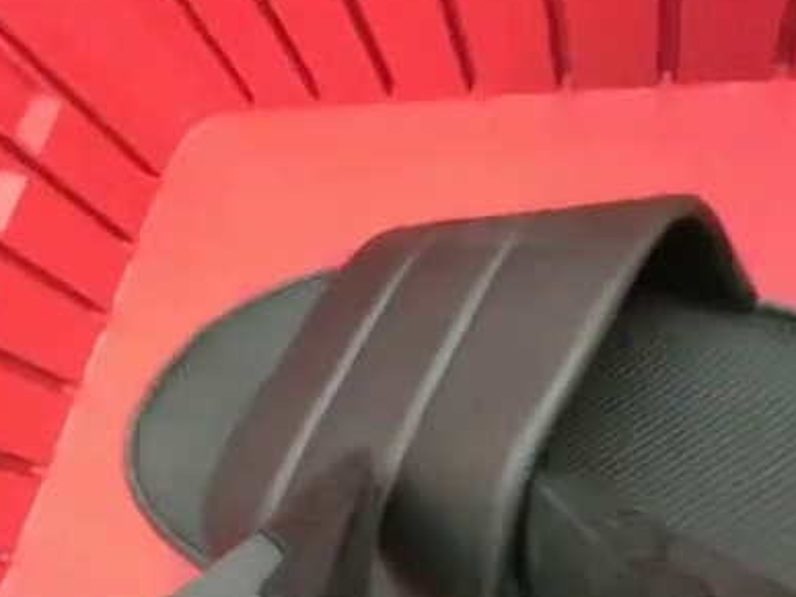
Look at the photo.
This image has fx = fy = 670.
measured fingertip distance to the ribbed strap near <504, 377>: 19 millimeters
